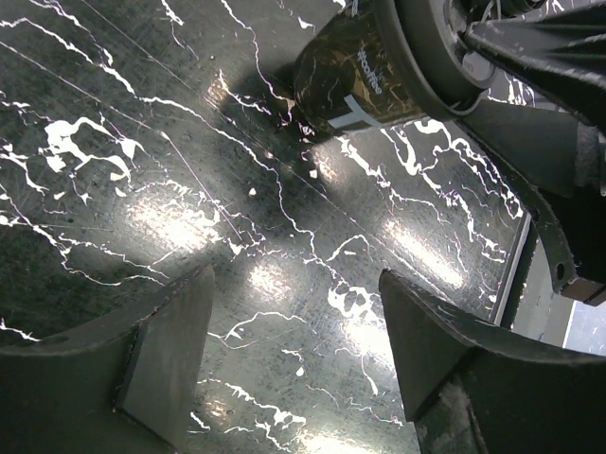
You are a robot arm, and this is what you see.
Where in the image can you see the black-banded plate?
Not in view
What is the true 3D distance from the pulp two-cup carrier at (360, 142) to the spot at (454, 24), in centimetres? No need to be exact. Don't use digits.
Pulp two-cup carrier not visible
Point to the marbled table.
(188, 189)
